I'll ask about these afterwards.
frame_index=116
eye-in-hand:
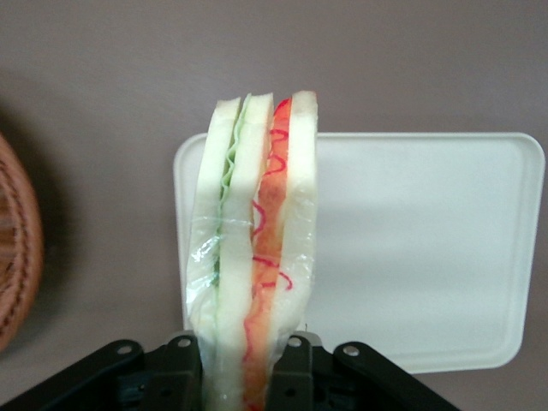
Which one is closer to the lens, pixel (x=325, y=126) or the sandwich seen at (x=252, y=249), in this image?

the sandwich seen at (x=252, y=249)

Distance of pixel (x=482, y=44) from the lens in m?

0.329 m

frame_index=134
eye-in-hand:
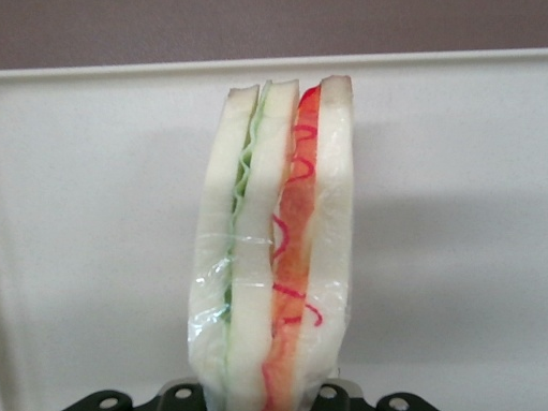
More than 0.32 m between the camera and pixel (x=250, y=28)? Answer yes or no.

no

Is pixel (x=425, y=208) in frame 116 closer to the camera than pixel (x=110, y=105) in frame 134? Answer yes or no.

no

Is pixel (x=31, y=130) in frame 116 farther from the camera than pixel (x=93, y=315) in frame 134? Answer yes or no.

yes

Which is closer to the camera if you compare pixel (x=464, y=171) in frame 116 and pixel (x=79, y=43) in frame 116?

pixel (x=79, y=43) in frame 116

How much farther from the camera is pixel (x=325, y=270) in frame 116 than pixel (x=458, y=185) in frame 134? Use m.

0.126 m

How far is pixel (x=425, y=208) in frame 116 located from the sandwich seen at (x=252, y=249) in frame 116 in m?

0.286 m

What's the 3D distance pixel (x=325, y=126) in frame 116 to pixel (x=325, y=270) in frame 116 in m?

0.149 m

